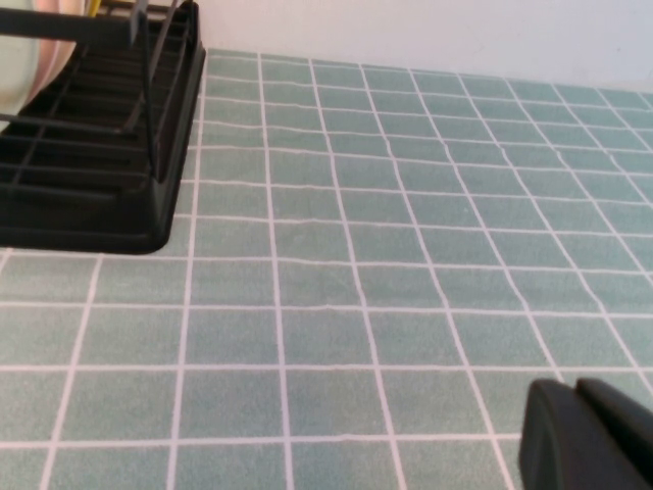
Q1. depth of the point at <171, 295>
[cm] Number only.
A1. 31.1

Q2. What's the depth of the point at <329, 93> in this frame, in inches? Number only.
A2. 19.6

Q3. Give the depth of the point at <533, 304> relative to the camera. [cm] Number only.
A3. 35.1

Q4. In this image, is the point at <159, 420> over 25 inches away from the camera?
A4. no

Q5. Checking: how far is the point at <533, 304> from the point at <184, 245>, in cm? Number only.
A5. 19.9

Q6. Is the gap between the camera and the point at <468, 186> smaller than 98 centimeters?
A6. yes

